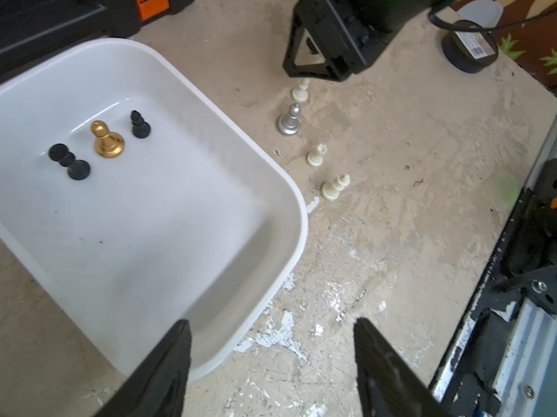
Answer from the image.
Centering the tool tip on the white storage box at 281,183 calls for a sideways translation of 0.4 cm to the right.
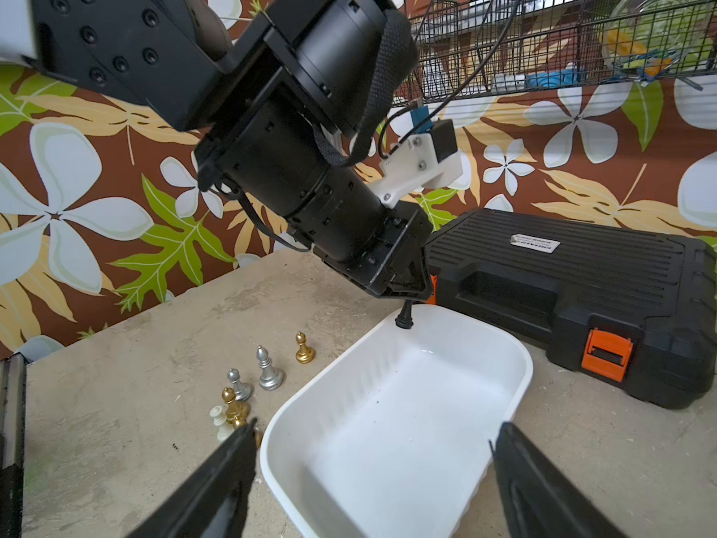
Centering the tool tip on the white storage box at 402,419 calls for a sideways translation of 2.9 cm to the right.
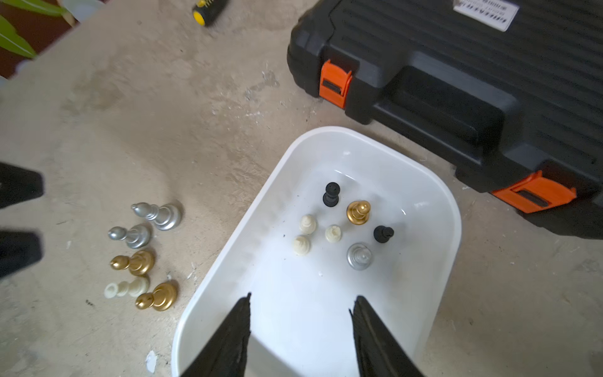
Centering the tool tip on the white storage box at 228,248 calls for a sideways translation of 6.1 cm to the left.
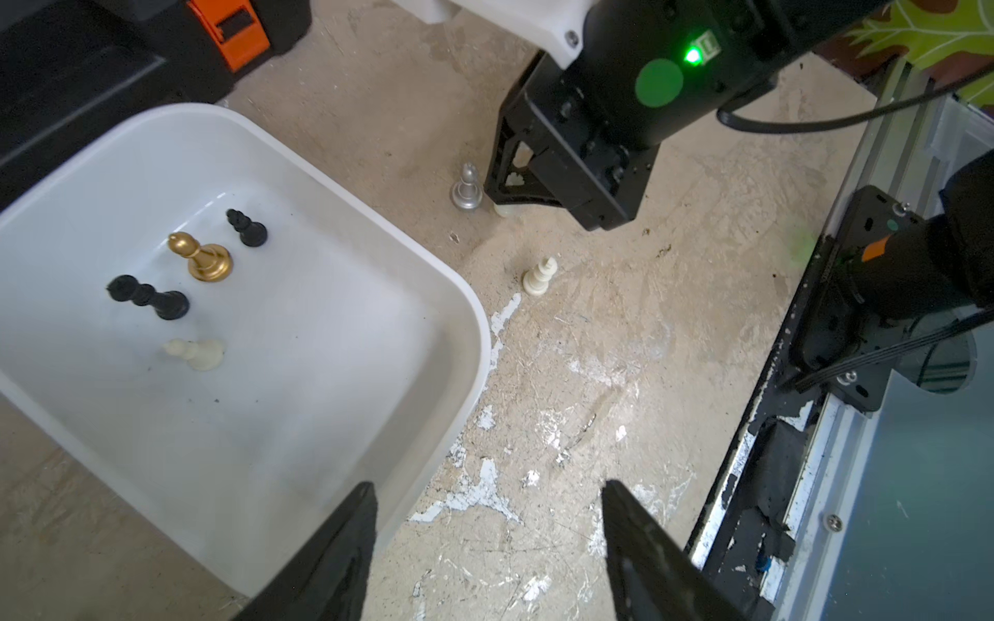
Centering the tool tip on the storage box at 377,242 calls for a sideways translation of 7.2 cm to the left.
